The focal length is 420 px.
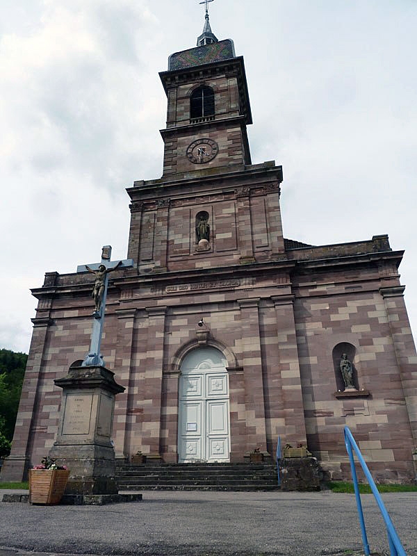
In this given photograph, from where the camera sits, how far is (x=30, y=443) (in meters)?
17.9

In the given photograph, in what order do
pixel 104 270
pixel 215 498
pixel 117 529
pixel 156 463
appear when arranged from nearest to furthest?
1. pixel 117 529
2. pixel 215 498
3. pixel 104 270
4. pixel 156 463

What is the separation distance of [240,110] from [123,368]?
16219 millimetres

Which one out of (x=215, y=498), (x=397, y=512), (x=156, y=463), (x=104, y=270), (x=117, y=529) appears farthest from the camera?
(x=156, y=463)

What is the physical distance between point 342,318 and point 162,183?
1122 centimetres

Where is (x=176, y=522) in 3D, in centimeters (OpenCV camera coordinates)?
(-43, 332, 576)

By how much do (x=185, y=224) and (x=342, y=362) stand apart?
9.88 metres

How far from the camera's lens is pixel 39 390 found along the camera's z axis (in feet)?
61.8

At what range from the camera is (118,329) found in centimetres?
1914

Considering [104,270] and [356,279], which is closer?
[104,270]

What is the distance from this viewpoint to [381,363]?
1648 centimetres

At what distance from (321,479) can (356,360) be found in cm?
474

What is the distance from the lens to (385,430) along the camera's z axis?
15.5m

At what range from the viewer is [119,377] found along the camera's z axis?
18.0m

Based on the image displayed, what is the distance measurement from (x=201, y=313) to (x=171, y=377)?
2997 millimetres

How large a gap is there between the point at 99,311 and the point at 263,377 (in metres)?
7.85

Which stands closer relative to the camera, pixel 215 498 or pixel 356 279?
pixel 215 498

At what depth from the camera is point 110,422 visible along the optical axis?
10078 millimetres

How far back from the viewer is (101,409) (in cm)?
959

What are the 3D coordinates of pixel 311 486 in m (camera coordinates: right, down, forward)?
(2.91, 5.87, 11.98)

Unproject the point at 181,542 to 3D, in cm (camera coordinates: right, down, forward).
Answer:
(-29, 279, 448)

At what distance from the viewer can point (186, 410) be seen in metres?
17.4
